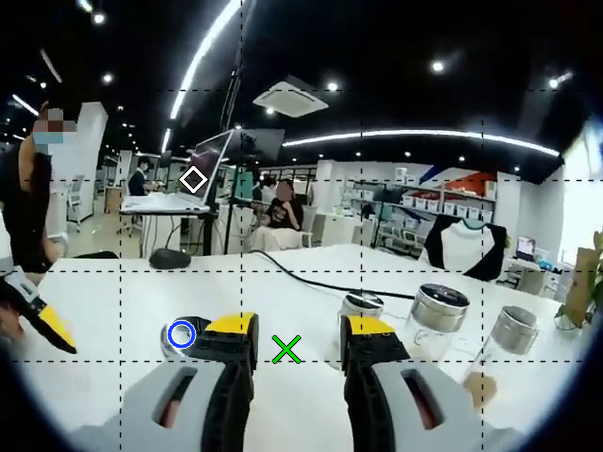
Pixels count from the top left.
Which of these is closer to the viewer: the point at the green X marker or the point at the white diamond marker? the point at the green X marker
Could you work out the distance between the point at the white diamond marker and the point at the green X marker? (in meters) around 0.61 meters
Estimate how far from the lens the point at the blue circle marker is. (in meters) around 0.09 meters
